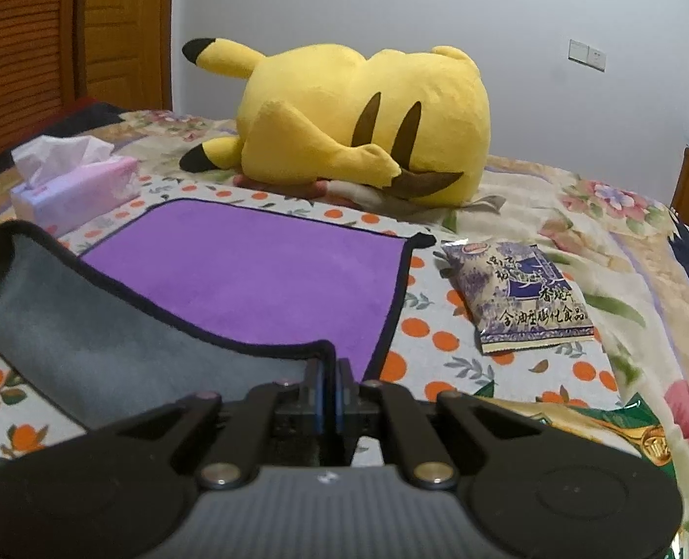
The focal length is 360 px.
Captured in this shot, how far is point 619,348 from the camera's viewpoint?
263 mm

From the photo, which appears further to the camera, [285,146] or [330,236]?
[285,146]

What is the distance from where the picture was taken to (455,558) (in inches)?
1.41

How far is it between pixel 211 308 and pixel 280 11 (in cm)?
165.6

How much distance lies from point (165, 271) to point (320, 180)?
0.285m

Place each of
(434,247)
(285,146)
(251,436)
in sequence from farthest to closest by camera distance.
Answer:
(285,146)
(434,247)
(251,436)

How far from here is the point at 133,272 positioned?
0.273 meters

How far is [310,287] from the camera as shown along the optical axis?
283 mm

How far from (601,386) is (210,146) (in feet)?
2.107

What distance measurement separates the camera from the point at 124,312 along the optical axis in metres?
0.173

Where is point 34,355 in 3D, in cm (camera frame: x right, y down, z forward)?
(-18.4, 4.5, 15.3)

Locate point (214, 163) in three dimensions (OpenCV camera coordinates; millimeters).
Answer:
(-226, -204, 584)

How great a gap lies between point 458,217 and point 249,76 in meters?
0.393

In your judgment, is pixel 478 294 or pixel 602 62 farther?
pixel 602 62

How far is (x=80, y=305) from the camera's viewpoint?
0.167m

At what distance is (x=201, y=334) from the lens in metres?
0.182

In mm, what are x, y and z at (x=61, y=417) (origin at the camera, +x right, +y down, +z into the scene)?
(-162, 80, 150)

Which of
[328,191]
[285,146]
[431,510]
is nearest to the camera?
[431,510]

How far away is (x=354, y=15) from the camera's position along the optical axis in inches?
49.28

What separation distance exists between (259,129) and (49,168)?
0.875 feet

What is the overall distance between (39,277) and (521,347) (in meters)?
0.341

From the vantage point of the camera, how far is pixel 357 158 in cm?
42.7

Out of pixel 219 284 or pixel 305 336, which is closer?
pixel 305 336
